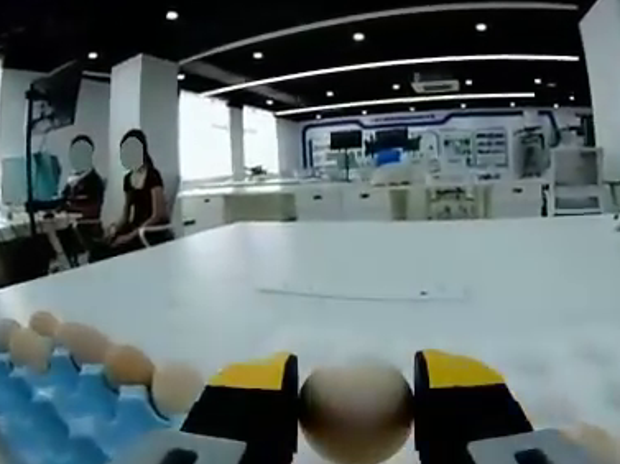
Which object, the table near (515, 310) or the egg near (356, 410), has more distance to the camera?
The table.
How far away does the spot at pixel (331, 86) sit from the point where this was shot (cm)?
546.4 centimetres.
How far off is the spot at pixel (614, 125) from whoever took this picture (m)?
2.352 metres.
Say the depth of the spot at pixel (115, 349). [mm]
219 millimetres.
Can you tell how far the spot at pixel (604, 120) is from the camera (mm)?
2552 millimetres.
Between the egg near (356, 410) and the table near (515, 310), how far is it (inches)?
13.6 inches.
